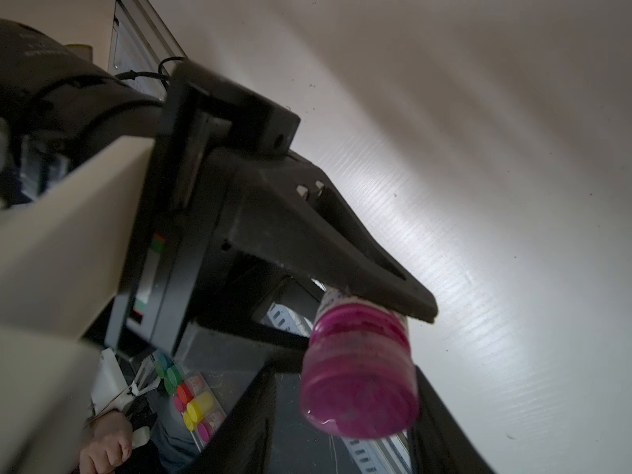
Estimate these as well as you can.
Find the depth of the point at [216, 345]. Round it. Tell me briefly. -> 10 centimeters from the camera.
What's the depth to the point at [395, 98]? Round it. Tell me briefly. -> The point at [395, 98] sits about 20 centimeters away.
Out of the point at [441, 441] and the point at [380, 100], which is closer in? Tell me briefly. -> Closer: the point at [441, 441]
Is the point at [456, 72] more in the foreground than the point at [78, 174]? Write 1 for yes and 0 for no. -> 0
Please verify whether the lens is less than 29 centimeters from the point at [388, 137]. Write 1 for yes and 0 for no. -> 1
If you stretched a string from the point at [78, 174] straight to the point at [380, 100], how long would it be? Round it. Tell me briefly. -> ~20 centimeters
